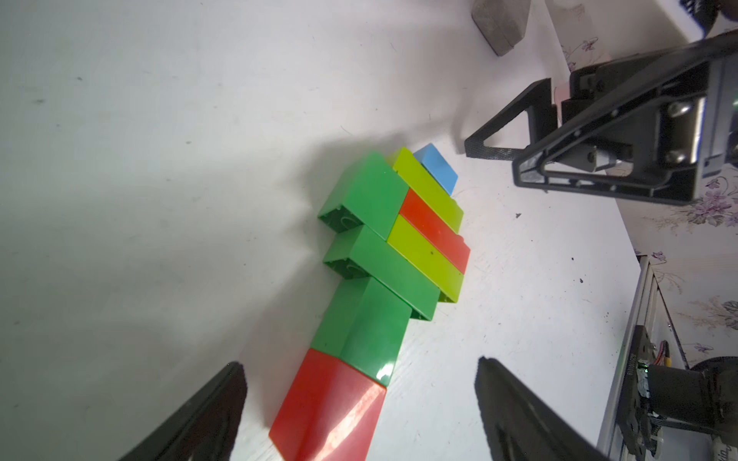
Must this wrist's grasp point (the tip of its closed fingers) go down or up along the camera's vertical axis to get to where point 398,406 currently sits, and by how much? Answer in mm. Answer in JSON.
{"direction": "down", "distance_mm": 55}

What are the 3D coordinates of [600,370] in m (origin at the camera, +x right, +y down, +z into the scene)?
(0.316, 0.180, 0.346)

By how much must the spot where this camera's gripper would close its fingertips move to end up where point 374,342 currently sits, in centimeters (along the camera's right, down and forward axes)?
(0.5, 0.3, 3.2)

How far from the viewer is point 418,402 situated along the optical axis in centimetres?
17.2

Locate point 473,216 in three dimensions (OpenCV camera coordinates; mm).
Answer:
(100, -9, 240)

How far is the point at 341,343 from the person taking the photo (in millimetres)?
121

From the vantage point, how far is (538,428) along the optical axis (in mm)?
65

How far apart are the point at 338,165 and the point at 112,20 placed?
4.64 inches

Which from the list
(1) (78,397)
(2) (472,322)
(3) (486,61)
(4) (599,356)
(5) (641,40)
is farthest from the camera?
(4) (599,356)

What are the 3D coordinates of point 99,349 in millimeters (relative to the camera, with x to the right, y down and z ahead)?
(-99, 43, 96)

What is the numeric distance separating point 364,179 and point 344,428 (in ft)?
0.360

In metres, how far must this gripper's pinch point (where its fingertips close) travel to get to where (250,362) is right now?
0.062

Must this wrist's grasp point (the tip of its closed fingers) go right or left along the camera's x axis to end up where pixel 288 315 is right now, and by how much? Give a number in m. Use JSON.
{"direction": "left", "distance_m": 0.040}

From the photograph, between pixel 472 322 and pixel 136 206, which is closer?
pixel 136 206

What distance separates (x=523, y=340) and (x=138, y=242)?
304 mm

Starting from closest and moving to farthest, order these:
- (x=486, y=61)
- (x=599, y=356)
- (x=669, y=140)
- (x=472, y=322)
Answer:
(x=669, y=140) → (x=472, y=322) → (x=486, y=61) → (x=599, y=356)

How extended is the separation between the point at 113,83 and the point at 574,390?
456mm

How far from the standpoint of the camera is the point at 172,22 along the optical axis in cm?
12.7

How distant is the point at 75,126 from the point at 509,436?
0.187 m

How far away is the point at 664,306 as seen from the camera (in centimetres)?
60.1

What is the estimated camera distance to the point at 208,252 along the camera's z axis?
0.392 ft

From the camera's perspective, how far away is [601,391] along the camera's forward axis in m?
0.335

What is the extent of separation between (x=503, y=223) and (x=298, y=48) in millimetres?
235

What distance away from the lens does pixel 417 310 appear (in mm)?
145

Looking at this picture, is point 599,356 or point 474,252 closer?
point 474,252

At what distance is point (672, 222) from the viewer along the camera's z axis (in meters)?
0.549
